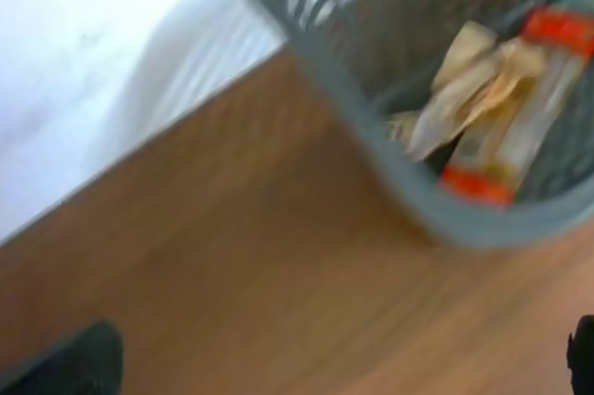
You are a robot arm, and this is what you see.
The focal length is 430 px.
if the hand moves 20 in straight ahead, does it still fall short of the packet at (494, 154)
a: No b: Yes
a
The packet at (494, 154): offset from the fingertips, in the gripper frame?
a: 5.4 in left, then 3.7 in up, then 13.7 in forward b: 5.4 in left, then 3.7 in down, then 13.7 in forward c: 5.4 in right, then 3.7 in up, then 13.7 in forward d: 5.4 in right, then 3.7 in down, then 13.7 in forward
d
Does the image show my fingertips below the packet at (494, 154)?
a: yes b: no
a
